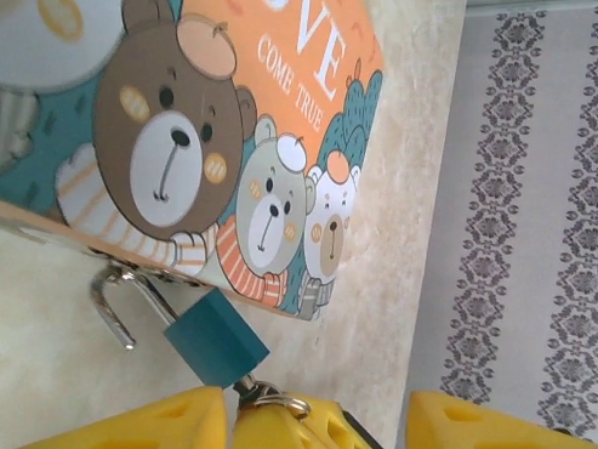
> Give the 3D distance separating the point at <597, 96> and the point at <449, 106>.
Approx. 8.1 inches.
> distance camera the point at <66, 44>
Approx. 3.4 inches.
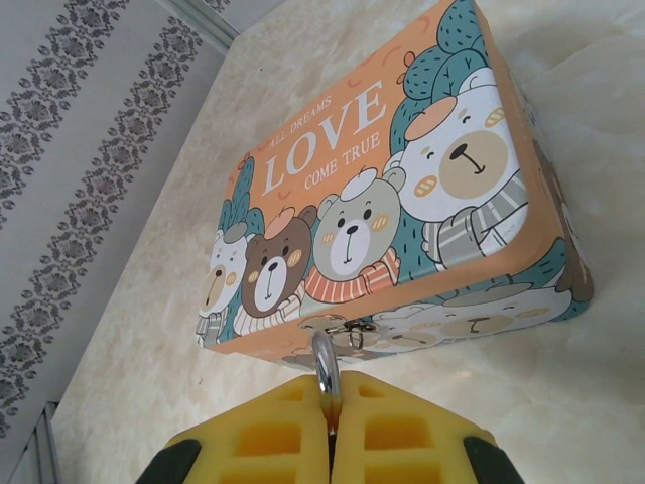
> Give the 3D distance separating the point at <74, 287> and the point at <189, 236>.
Approx. 12.6 inches.
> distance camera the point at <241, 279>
Approx. 7.9 inches.
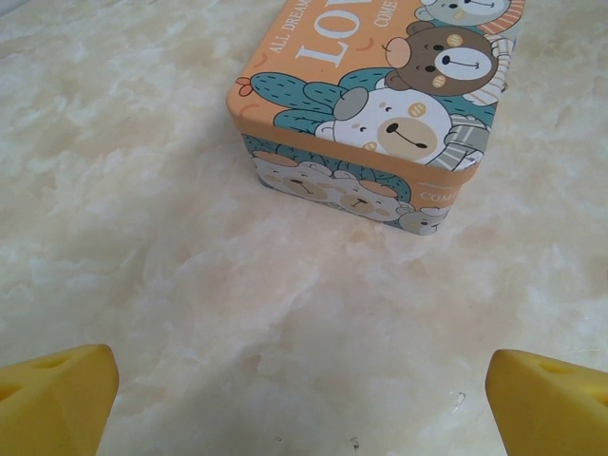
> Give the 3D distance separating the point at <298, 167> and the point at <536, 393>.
Approx. 6.2 inches.
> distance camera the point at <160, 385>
Approx. 8.2 inches.
